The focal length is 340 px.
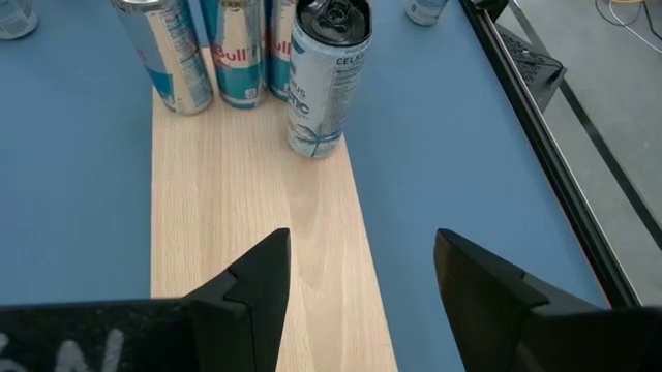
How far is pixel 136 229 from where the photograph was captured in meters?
0.331

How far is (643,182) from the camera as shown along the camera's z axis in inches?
62.07

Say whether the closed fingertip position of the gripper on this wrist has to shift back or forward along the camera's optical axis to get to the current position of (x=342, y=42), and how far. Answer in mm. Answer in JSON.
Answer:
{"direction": "forward", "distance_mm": 113}

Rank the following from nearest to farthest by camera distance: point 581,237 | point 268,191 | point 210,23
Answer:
point 210,23 → point 268,191 → point 581,237

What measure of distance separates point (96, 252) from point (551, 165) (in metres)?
0.540

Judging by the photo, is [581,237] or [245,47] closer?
[245,47]

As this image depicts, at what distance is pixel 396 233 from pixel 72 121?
37.9cm

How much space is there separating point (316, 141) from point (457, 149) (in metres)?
0.215

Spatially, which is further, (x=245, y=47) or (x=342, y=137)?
(x=342, y=137)

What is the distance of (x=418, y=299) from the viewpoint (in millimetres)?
354

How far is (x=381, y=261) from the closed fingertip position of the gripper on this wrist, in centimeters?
26.4

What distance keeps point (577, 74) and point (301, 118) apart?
211.0cm

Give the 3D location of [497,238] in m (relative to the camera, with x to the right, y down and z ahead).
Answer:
(0.191, 0.060, 0.399)

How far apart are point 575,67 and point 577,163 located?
2.134ft

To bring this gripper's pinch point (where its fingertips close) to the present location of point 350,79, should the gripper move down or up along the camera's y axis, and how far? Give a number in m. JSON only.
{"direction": "up", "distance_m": 0.100}

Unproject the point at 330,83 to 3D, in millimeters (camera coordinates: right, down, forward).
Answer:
(-4, -78, 250)

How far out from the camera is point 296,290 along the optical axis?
0.300 m

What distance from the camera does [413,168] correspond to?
0.418 m

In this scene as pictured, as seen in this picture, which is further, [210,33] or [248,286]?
[210,33]

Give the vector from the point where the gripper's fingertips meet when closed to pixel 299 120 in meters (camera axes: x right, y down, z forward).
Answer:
(-0.043, -0.079, 0.191)

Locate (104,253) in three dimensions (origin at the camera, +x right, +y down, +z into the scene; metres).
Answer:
(-0.219, 0.063, 0.318)

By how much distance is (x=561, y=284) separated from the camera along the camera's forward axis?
15.35 inches

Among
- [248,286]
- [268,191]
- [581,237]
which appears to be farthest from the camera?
[581,237]

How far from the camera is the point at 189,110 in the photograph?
0.338 meters

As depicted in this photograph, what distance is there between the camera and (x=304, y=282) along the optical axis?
0.996ft

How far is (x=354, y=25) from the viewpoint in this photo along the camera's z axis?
0.225 meters

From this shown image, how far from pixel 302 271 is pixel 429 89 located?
0.320 m
